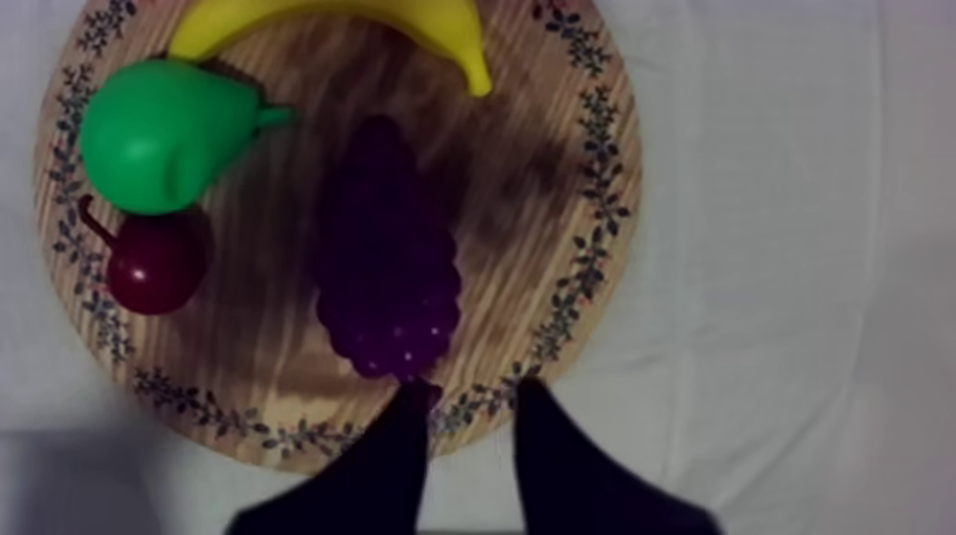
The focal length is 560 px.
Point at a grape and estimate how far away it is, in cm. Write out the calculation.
Location: (387, 271)
Edge pixels: (387, 118), (387, 374)
Apparent span = 374 - 118 = 256 px
Real span: about 10.9 cm
Distance = focal length * real span / apparent span = 560 * 10.9 / 256 = 23.8 cm
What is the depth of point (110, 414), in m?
0.243
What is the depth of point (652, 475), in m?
0.349
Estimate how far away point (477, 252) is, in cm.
27.0
